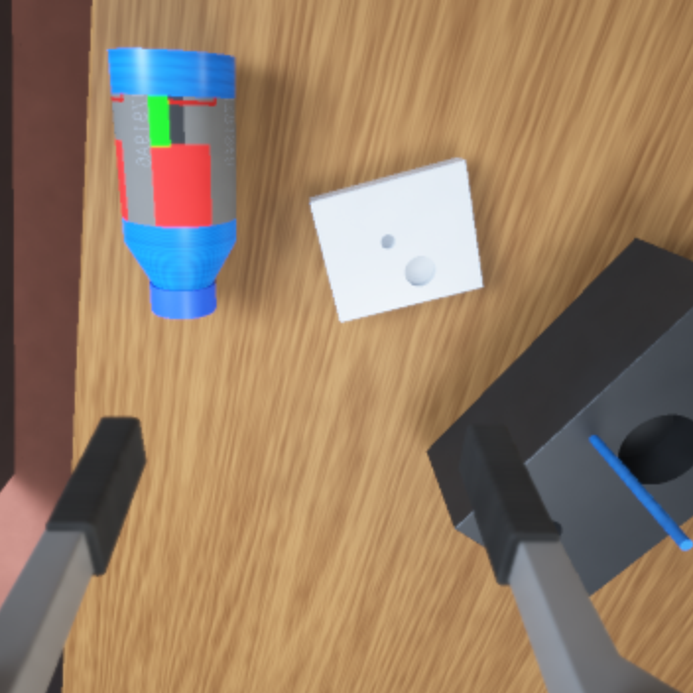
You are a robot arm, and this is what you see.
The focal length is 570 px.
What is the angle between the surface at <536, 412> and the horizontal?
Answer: 90°
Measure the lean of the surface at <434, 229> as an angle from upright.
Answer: 90°
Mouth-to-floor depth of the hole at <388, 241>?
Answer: 4 millimetres
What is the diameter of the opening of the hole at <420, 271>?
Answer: 15 millimetres
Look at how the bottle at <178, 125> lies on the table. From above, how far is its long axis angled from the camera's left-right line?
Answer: 86°
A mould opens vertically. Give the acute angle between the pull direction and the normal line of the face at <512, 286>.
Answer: 0°
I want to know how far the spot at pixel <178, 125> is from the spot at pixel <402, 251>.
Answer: 115 millimetres
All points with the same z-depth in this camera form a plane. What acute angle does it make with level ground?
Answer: 24°
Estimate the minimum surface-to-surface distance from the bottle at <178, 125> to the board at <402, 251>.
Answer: 34 millimetres
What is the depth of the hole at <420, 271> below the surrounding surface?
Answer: 5 millimetres
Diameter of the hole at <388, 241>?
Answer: 7 millimetres
